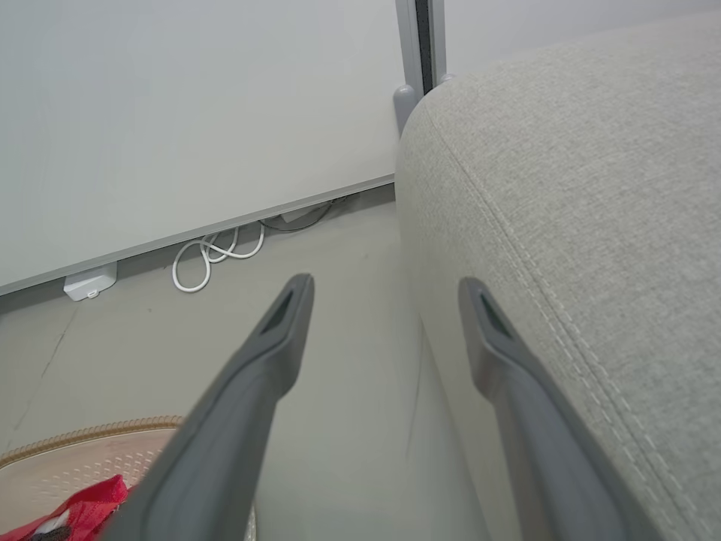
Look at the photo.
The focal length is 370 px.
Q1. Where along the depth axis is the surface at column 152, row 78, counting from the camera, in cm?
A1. 55.1 centimetres.

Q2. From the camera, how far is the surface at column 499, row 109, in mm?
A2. 264 millimetres.

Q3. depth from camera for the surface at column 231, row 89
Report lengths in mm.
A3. 579 millimetres.

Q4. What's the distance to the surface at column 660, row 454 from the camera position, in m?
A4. 0.110 metres.

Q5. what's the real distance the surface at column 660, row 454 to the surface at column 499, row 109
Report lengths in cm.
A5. 23.8 centimetres.

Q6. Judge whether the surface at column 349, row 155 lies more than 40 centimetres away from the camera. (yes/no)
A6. Yes.

